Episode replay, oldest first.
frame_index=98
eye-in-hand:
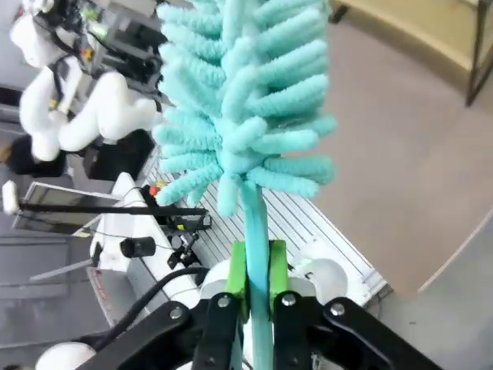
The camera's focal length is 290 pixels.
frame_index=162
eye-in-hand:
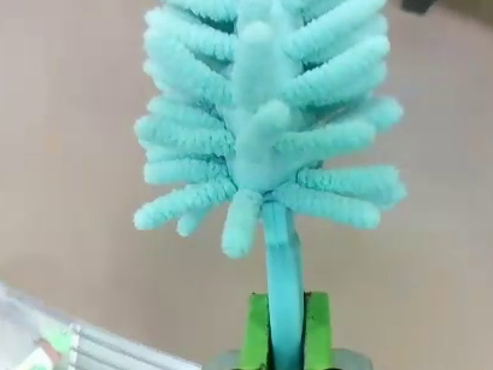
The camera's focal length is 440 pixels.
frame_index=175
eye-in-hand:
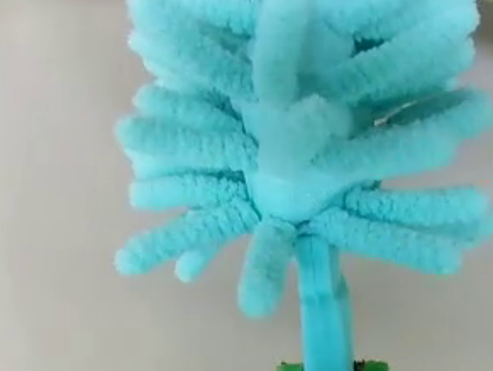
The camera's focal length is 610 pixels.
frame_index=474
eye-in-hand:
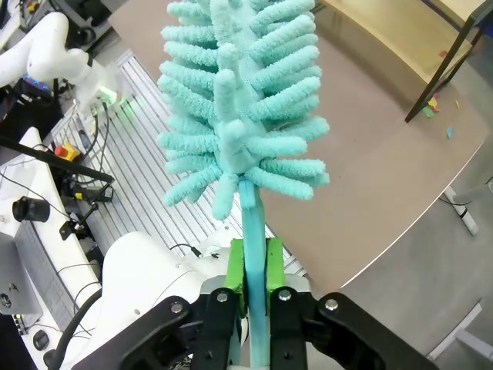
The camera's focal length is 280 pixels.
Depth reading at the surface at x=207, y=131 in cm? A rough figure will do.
Around 11 centimeters.

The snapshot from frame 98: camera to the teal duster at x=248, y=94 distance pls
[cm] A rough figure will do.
Around 10 centimeters.

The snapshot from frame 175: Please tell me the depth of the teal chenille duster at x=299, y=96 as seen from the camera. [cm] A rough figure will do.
Around 10 centimeters.

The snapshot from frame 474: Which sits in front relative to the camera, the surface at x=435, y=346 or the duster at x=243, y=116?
The duster at x=243, y=116.

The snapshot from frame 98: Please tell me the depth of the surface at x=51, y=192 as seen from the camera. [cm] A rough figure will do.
Around 87 centimeters.

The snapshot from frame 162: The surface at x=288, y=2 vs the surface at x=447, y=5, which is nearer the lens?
The surface at x=288, y=2.

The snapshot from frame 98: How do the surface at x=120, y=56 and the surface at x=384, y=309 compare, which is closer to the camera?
The surface at x=384, y=309.

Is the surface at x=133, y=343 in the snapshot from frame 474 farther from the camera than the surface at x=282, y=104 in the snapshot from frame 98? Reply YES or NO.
NO.

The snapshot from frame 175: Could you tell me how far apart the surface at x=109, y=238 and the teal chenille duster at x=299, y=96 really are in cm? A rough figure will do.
Around 29 centimeters.

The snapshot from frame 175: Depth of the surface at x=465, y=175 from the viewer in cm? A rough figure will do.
Around 33 centimeters.

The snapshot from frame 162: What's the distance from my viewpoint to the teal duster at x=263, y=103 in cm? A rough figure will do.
Around 10 centimeters.

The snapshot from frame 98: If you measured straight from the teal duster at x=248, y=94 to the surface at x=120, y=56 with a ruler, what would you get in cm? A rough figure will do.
Around 260 centimeters.

